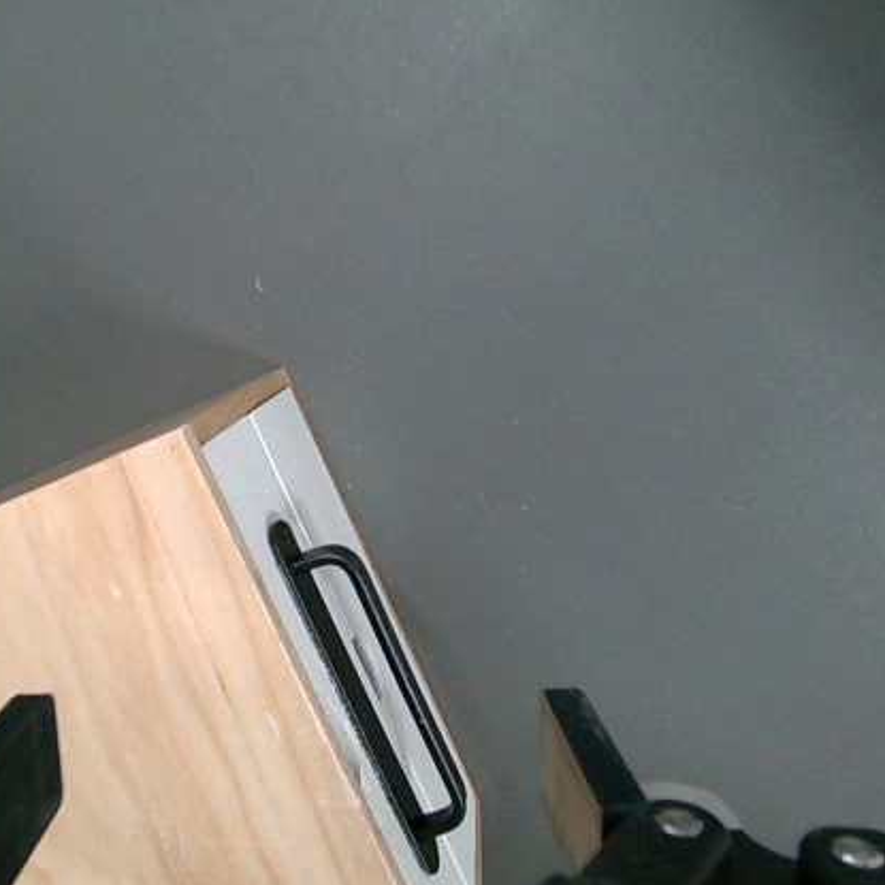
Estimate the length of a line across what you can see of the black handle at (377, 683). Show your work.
Physical span ~ 16.6 cm
Endpoints: (313, 548), (448, 831)
Span in pixels = sqrt((448 - 313)**2 + (831 - 548)**2) = 314 px
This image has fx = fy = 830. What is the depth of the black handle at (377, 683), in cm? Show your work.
Distance = focal length * physical span / span in pixels = 830 * 16.6 / 314 = 43.9 cm
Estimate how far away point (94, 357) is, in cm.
57.2
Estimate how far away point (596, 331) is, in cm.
52.5
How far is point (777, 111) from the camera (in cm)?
48.6
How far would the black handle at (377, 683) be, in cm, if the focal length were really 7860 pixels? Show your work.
Distance = focal length * physical span / span in pixels = 7860 * 16.6 / 314 = 415.5 cm
